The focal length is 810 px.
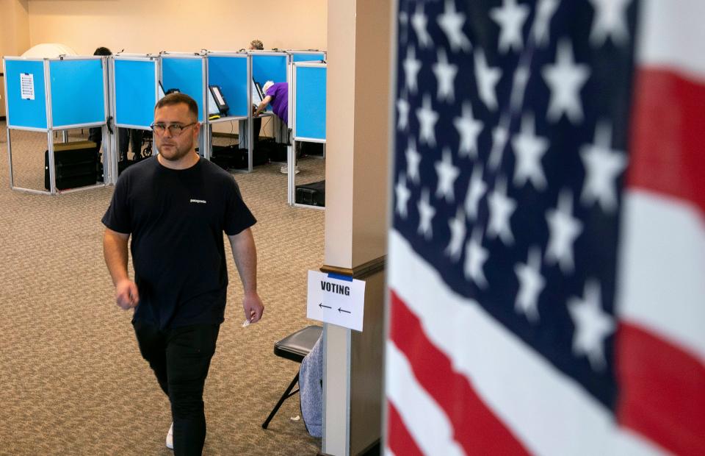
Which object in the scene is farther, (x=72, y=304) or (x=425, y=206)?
(x=72, y=304)

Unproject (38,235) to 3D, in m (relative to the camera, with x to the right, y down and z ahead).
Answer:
(-2.85, 0.07, 7.34)

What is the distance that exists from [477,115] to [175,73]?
9.89 meters

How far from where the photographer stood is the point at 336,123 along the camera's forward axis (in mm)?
3043

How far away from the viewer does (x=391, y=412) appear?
109 cm

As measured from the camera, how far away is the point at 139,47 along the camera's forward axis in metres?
16.8

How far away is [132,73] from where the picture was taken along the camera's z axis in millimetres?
9594

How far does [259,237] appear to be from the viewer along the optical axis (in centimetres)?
735

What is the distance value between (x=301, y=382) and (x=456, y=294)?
2.92 meters

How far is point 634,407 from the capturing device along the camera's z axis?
0.59 meters

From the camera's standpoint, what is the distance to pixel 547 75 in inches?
25.8

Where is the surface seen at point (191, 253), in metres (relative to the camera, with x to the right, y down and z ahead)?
(-0.59, 0.09, 2.97)

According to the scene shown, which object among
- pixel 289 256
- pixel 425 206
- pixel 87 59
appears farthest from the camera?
pixel 87 59

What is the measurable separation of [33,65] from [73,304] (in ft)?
15.0

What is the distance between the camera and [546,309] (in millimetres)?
688

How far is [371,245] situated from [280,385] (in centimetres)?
137

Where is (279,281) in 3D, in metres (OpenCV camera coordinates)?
(-0.55, 0.40, 6.06)

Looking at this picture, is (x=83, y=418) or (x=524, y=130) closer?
(x=524, y=130)

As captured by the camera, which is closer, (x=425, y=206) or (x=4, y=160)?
(x=425, y=206)

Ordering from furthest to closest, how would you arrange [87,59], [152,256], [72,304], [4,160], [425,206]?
[4,160] → [87,59] → [72,304] → [152,256] → [425,206]

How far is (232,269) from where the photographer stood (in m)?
6.48

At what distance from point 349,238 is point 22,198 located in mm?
6993

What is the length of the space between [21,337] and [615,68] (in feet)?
15.9
